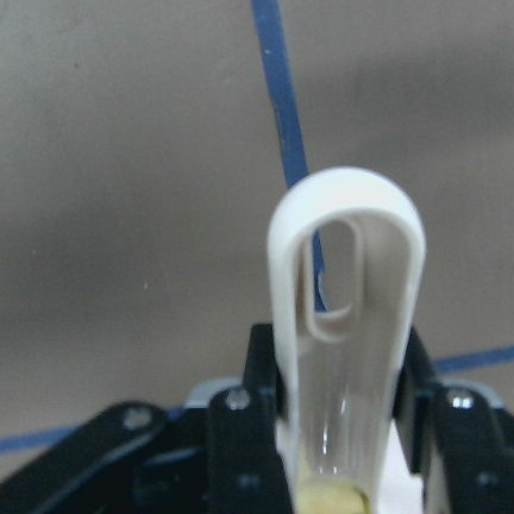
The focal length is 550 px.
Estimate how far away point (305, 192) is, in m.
0.117
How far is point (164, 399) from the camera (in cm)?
26.4
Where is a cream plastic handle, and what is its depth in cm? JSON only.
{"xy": [339, 358], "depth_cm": 15.4}
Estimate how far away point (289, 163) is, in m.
0.229
